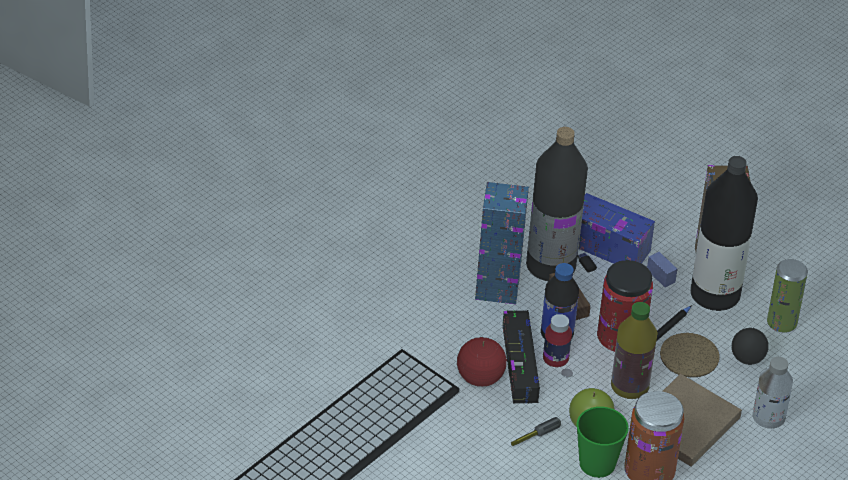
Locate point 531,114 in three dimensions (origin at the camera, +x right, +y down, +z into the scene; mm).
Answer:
(198, -232, 5359)

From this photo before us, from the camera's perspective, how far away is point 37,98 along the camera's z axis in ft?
17.474

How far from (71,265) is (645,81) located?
1157 millimetres

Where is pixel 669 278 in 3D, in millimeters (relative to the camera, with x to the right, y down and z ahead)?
(426, 67, 5044)

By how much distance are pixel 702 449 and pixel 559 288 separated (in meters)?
0.363

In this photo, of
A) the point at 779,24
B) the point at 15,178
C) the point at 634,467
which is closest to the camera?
the point at 634,467

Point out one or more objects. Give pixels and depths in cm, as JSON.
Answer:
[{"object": "bottle", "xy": [557, 341], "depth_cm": 486.3}]

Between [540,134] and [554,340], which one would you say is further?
[540,134]

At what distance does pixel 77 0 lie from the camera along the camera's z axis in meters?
5.148

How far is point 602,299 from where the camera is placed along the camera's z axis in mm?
4889

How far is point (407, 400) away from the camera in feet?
15.806

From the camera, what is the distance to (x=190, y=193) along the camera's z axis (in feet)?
16.950

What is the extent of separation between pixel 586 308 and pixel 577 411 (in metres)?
0.268

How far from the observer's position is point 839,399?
488.5 centimetres

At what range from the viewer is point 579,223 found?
4984 mm

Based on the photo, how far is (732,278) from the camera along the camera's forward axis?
16.305 ft

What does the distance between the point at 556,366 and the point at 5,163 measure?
1.075 meters

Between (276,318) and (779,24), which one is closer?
(276,318)
